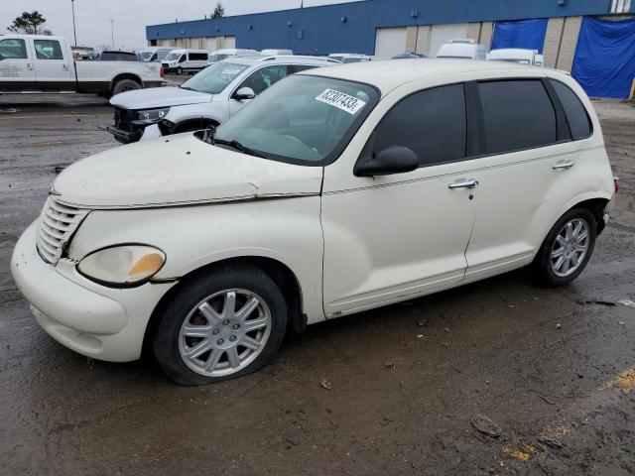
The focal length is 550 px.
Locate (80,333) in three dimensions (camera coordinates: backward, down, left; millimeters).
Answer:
(-2955, 518, 1279)

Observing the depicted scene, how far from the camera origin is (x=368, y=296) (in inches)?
140

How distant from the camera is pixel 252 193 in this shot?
10.2 feet

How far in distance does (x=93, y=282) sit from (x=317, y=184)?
1.35m

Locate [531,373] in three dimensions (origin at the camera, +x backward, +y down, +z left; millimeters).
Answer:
(-3518, 871, -1376)

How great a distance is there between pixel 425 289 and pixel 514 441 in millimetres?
1239

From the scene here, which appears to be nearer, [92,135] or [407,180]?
[407,180]

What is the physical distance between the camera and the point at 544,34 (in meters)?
31.0

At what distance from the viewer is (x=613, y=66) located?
27703mm

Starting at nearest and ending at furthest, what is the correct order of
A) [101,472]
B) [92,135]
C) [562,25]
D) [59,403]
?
[101,472] → [59,403] → [92,135] → [562,25]

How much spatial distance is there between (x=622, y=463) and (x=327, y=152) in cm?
233

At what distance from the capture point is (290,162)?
134 inches

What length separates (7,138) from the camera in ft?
37.6

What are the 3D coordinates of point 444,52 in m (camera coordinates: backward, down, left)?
(-22.14, -7.53, -5.16)

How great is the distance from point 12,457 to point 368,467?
170 centimetres

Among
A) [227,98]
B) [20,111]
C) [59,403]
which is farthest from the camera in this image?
[20,111]

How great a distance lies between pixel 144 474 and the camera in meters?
2.54

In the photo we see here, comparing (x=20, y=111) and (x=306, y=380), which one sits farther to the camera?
(x=20, y=111)

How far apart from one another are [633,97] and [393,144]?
94.3 ft

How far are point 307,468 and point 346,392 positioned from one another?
0.67 m

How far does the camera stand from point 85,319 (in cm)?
279

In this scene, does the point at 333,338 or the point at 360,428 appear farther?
the point at 333,338

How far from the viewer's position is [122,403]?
3029mm
